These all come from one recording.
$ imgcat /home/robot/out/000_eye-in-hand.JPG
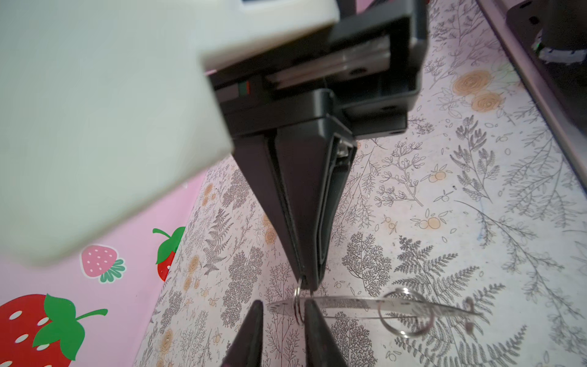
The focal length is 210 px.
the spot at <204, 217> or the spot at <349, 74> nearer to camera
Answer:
the spot at <349, 74>
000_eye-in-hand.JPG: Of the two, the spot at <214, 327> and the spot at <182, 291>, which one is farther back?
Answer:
the spot at <182, 291>
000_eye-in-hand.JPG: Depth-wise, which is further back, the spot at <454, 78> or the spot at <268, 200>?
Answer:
the spot at <454, 78>
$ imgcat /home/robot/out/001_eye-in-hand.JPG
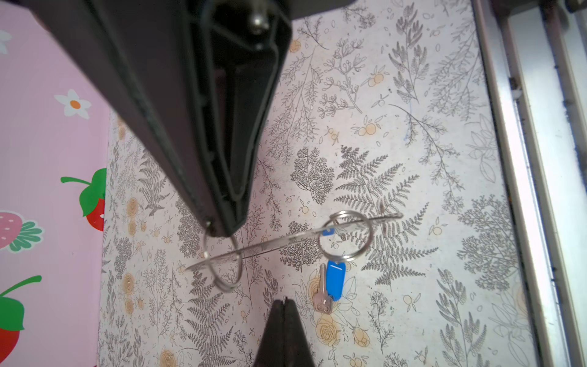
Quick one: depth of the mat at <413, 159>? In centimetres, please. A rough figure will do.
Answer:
22 cm
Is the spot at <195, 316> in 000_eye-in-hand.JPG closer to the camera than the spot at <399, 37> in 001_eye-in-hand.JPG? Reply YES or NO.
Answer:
NO
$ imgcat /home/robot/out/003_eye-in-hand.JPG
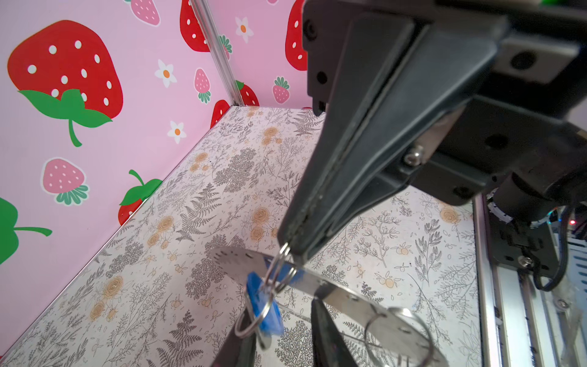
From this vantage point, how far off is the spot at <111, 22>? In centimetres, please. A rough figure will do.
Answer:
46 cm
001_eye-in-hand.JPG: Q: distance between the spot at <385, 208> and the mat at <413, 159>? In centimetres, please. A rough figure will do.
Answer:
6 cm
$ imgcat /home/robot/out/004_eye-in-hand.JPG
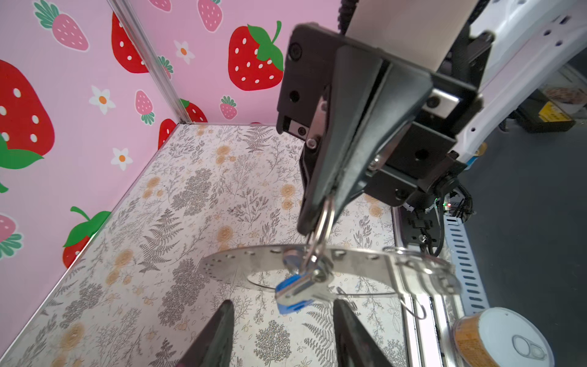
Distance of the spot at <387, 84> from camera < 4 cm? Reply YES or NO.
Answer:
NO
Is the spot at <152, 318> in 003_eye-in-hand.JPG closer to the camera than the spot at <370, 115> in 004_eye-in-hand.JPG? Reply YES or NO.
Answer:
NO
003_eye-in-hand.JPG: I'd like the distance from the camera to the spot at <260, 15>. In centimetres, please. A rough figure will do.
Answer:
57 cm
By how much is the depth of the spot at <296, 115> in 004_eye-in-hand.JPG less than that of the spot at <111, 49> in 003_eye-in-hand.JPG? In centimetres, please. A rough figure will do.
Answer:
33 cm
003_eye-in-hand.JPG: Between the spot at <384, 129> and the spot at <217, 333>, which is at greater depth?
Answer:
the spot at <217, 333>
